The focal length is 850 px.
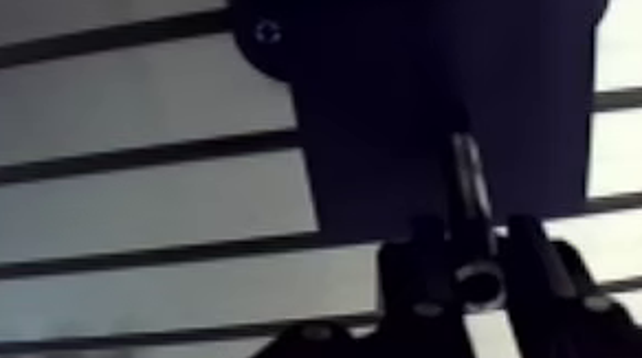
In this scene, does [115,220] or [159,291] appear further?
[159,291]

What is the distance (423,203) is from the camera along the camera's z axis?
221 millimetres

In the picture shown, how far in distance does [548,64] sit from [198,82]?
128 millimetres

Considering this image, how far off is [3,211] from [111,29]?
3.79 inches

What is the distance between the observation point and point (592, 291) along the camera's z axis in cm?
14.8

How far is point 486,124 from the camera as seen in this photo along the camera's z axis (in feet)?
0.678

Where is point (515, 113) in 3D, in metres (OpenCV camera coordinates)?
(0.048, -0.016, 0.205)

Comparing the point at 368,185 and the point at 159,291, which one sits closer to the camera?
the point at 368,185

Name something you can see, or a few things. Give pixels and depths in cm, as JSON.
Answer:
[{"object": "bolt", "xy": [465, 174], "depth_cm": 18.8}, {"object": "black block", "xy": [432, 31], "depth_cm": 19.1}]

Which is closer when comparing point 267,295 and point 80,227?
point 80,227

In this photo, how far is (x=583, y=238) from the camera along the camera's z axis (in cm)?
33.0

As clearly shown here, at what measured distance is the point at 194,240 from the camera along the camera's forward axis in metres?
0.327

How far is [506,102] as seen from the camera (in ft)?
0.665

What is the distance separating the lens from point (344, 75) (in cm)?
19.8

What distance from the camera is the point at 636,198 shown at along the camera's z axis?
12.59 inches

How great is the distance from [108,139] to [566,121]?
16.3 centimetres

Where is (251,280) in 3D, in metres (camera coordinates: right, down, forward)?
(-0.028, 0.041, 0.342)

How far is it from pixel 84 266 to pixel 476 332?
171 millimetres
